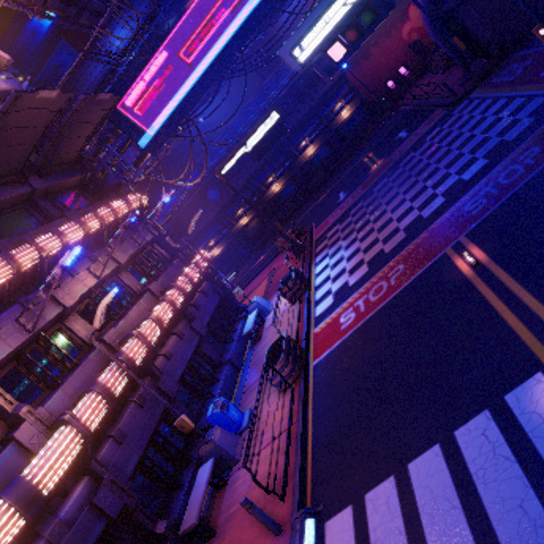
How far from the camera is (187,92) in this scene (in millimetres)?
29544

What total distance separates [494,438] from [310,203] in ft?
128

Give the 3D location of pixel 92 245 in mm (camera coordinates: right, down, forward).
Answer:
(-7486, -1080, 20391)

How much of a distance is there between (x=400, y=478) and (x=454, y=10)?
27.9m

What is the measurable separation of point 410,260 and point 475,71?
1617 cm

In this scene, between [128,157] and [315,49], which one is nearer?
[315,49]

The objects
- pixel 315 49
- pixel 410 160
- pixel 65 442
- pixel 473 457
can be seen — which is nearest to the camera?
pixel 473 457

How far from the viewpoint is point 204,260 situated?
25696mm

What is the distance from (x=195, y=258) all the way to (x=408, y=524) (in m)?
19.3

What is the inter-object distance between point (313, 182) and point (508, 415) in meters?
42.7

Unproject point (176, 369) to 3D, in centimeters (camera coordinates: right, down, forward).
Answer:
(-365, 365, 1875)

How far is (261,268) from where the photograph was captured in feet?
135

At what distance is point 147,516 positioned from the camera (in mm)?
12843

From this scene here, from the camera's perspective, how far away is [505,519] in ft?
23.2

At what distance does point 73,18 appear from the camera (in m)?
38.0

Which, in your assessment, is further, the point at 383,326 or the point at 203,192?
the point at 203,192

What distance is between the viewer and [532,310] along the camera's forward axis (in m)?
9.98

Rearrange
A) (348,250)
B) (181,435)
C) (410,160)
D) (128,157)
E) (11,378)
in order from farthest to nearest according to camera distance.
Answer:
(128,157), (410,160), (348,250), (181,435), (11,378)

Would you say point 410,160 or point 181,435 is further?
point 410,160

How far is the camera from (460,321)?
11626 millimetres

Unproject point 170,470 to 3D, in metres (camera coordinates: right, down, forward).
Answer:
(-3.28, 6.29, 15.80)

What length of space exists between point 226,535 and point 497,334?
7.78m

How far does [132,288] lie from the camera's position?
70.3 feet
